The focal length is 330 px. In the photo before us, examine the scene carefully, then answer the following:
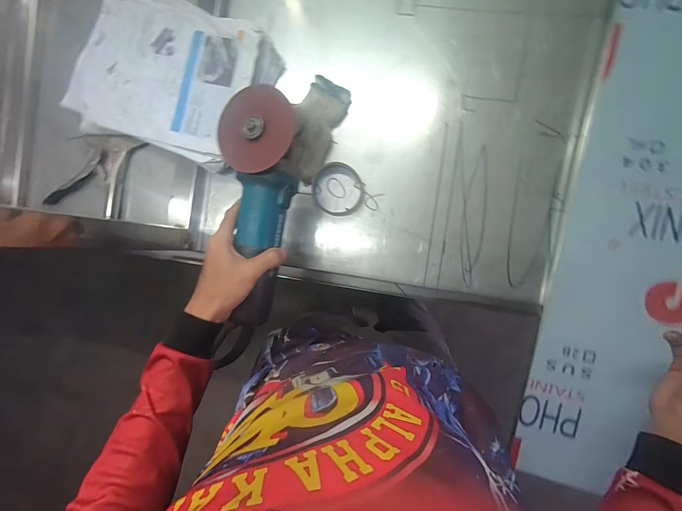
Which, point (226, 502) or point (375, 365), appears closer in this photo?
point (226, 502)

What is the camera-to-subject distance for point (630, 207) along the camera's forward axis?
1.516ft

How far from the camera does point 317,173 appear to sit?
53.2cm

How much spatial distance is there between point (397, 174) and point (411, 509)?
44.7cm

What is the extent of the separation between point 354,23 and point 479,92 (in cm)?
23.4

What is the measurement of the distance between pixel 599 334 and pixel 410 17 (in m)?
0.56

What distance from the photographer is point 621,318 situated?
0.47m

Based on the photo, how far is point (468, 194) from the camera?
51.0cm

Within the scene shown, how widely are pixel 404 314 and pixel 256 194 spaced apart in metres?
0.48

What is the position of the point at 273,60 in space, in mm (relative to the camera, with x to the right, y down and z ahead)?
(-108, -314, 525)

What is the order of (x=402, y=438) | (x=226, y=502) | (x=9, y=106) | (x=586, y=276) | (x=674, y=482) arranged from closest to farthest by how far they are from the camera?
(x=226, y=502) < (x=402, y=438) < (x=674, y=482) < (x=586, y=276) < (x=9, y=106)

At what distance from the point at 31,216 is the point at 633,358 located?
83.3 centimetres

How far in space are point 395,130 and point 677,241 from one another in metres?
0.43

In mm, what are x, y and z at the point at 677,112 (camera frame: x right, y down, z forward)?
(455, -194, 445)

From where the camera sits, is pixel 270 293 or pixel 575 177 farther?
pixel 575 177

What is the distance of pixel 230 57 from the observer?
1.713ft

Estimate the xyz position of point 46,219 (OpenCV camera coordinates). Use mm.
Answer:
(-386, -47, 425)

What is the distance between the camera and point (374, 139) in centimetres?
53.2

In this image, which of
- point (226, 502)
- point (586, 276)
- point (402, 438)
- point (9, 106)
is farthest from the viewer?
point (9, 106)

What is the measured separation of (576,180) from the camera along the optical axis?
1.586ft

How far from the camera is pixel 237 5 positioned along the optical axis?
0.55 m

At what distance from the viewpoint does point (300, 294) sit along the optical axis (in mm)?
1061
